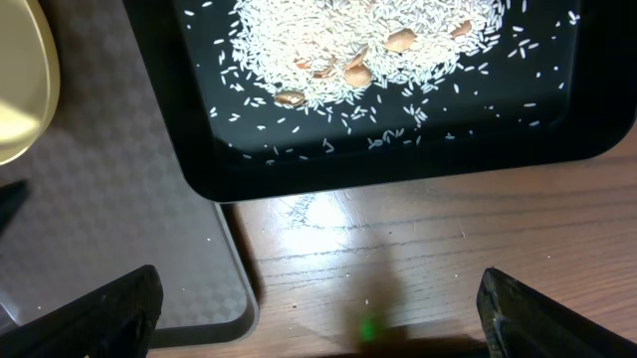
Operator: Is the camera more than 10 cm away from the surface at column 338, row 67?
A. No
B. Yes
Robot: B
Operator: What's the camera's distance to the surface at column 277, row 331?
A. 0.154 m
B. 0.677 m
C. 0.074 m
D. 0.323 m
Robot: D
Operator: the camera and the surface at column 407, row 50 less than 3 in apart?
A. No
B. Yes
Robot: A
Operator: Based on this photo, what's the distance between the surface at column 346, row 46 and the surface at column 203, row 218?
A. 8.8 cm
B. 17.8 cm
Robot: B
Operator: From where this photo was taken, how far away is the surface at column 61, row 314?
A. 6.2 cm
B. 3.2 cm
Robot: A
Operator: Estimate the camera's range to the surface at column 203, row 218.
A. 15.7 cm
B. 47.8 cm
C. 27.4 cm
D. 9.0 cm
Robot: C
